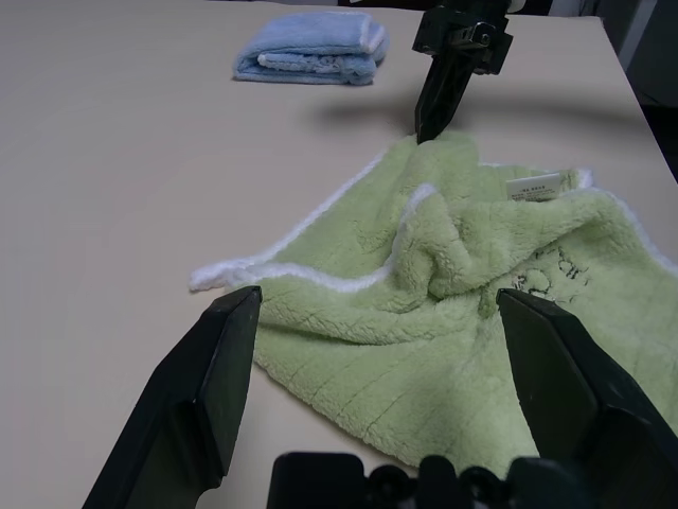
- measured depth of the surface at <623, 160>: 354 mm
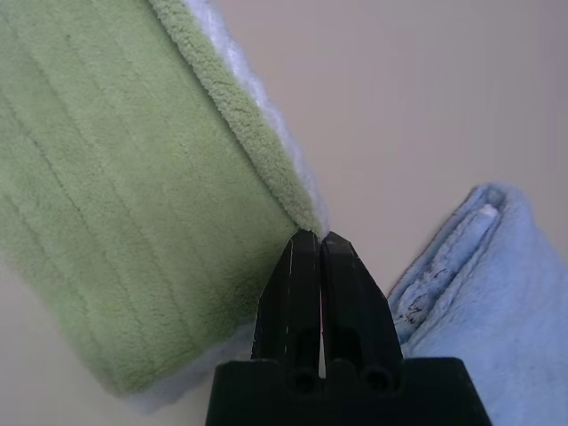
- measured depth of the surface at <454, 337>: 147 mm
